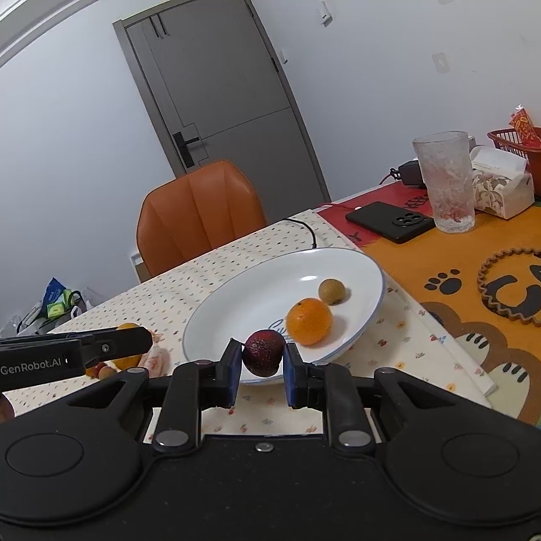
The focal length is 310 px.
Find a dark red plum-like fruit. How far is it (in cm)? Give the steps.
Pixel: (263, 352)
Endpoints: (257, 376), (268, 329)
Apparent size = sqrt((268 - 257)**2 + (376 - 329)**2) = 48 px
Physical size ~ 2.2 cm
Depth = focal length * physical size / apparent size = 310 * 2.2 / 48 = 14.2 cm
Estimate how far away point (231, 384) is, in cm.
9.9
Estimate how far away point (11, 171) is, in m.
1.53
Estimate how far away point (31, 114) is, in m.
1.43
